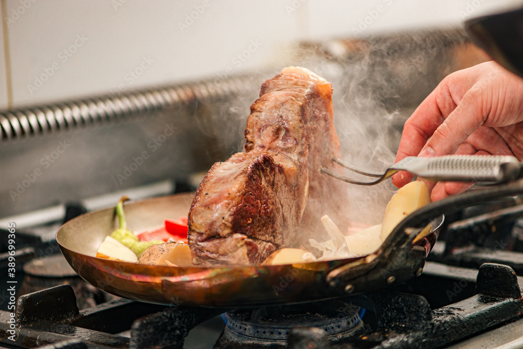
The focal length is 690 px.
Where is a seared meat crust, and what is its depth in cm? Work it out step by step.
Pixel: (271, 176)
Edges: (221, 263), (326, 82)
Apparent span = √((326 - 221)² + (263 - 82)²) = 209 px
Physical span ≈ 15.4 cm
Depth = focal length · physical span / apparent span = 690 · 15.4 / 209 = 50.8 cm
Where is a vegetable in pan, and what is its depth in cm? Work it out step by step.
Pixel: (128, 233)
Edges: (116, 205), (141, 253)
Apparent span = √((141 - 116)² + (253 - 205)²) = 54 px
Physical span ≈ 4.5 cm
Depth = focal length · physical span / apparent span = 690 · 4.5 / 54 = 57.5 cm
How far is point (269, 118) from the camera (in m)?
0.53
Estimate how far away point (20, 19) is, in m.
0.70
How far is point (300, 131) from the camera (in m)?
0.52
